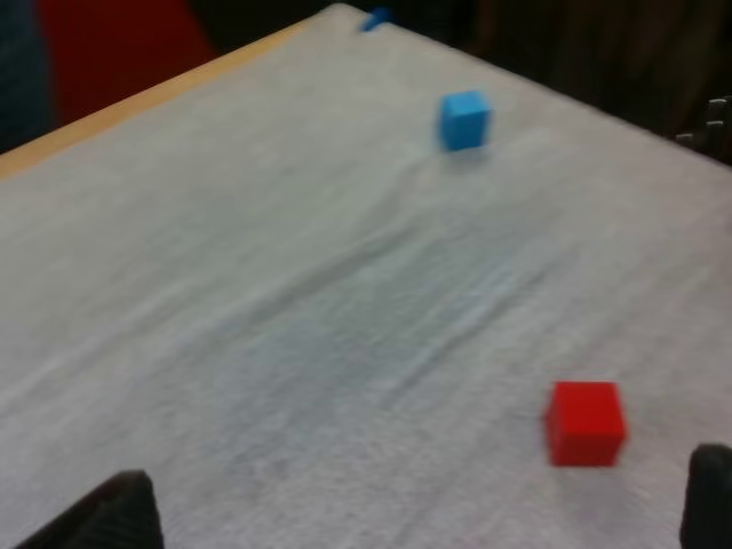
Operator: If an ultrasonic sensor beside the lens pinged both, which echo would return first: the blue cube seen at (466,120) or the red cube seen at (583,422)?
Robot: the red cube
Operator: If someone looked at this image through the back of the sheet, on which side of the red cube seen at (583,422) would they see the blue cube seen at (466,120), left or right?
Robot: right
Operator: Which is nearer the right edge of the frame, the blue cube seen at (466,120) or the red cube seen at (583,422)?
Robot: the red cube
